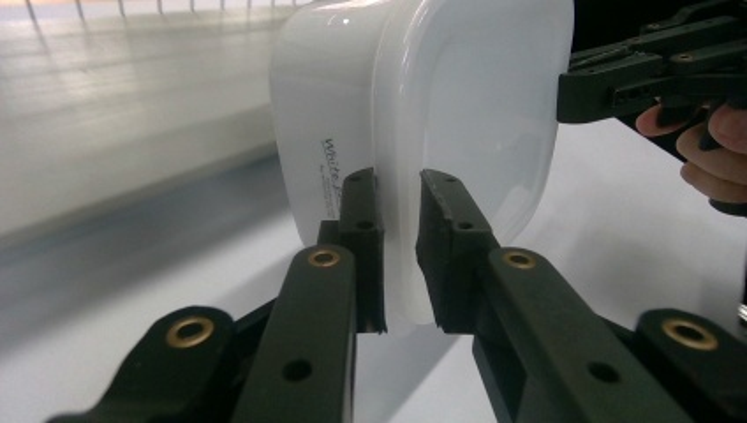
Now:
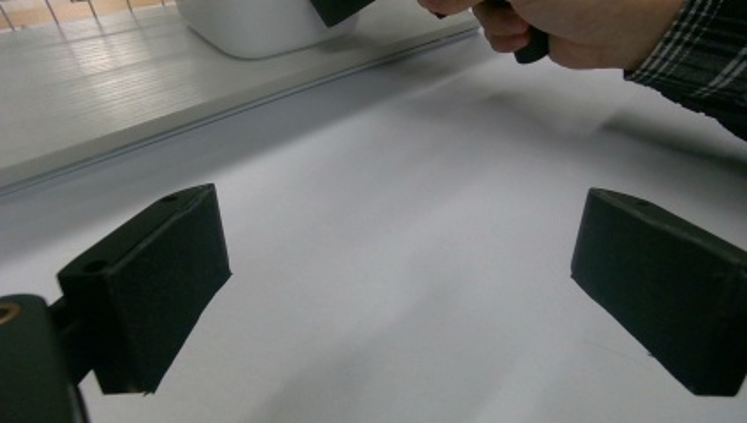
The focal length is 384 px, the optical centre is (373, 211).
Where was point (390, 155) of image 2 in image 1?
hidden
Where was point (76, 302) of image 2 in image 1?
on the gripper
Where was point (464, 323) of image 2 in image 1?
out of view
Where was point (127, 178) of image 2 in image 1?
[10, 297]
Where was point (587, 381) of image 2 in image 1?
out of view
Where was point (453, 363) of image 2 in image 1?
out of view
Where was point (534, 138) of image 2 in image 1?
hidden
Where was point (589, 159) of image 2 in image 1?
hidden
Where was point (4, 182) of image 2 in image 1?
out of view
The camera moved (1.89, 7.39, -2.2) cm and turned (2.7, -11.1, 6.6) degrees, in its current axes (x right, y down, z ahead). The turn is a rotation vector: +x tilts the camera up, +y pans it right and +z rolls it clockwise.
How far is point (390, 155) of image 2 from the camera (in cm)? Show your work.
Match in image 1: hidden, so can't triangulate
Estimated depth ~ 23.2 cm
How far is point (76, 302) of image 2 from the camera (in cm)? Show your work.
Match in image 1: it moves with the camera, so can't triangulate
Estimated depth ~ 6.0 cm
